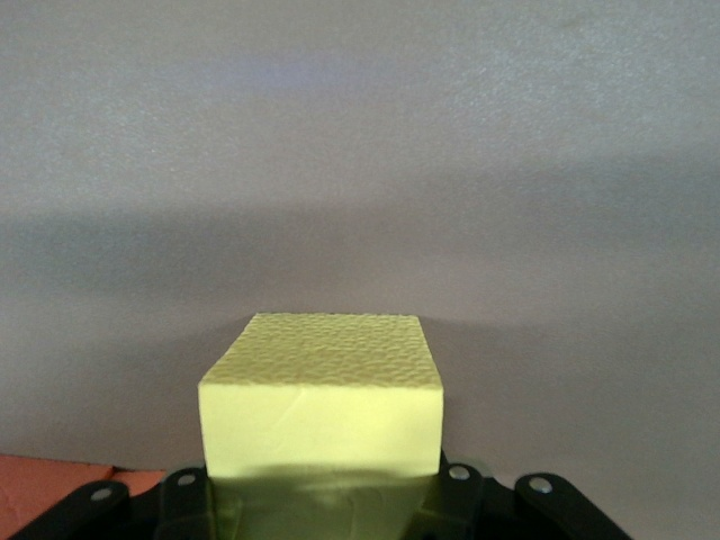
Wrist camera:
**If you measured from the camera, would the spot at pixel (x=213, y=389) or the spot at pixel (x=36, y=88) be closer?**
spot at pixel (x=213, y=389)

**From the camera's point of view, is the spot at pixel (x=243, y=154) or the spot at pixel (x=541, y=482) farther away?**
spot at pixel (x=243, y=154)

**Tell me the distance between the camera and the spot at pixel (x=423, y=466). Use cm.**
10.7

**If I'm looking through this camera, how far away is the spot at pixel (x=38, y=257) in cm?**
15.8

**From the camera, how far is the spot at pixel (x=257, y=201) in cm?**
15.1

